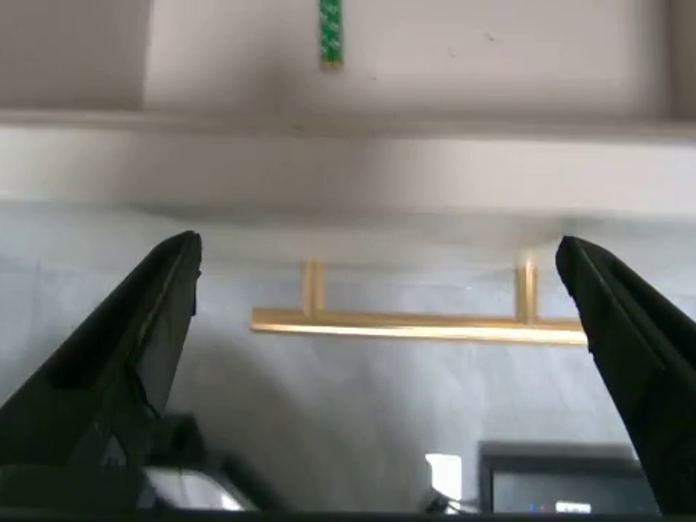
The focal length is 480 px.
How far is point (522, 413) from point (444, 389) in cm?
11.0

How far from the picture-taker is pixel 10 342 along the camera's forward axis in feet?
2.287

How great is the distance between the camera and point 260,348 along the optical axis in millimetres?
653

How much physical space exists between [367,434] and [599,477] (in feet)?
0.986

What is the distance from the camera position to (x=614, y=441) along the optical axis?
24.79 inches

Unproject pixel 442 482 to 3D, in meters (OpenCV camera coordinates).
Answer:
(0.129, 0.300, 0.638)

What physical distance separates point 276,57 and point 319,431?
0.499 metres

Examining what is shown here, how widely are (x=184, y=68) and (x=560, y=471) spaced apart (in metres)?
0.624

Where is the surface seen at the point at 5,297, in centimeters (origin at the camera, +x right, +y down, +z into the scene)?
(-51.7, 5.6, 70.4)

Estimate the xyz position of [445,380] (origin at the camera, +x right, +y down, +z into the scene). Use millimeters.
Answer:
(132, 161, 635)

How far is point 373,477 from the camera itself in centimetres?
64.0

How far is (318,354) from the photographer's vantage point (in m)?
0.646

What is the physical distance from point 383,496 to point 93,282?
0.521 meters

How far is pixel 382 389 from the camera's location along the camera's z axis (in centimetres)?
64.0

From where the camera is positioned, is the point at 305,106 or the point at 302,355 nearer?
the point at 305,106

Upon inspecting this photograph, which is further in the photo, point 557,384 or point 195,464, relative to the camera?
point 557,384

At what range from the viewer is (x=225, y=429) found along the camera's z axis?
2.130 feet

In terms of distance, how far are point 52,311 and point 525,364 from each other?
2.244 feet

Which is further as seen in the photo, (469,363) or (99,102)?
(469,363)

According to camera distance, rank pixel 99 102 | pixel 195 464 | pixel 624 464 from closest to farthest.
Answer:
pixel 99 102, pixel 195 464, pixel 624 464

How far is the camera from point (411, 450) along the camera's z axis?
637mm

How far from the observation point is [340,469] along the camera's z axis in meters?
0.641

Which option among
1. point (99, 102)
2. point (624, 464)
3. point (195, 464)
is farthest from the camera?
point (624, 464)
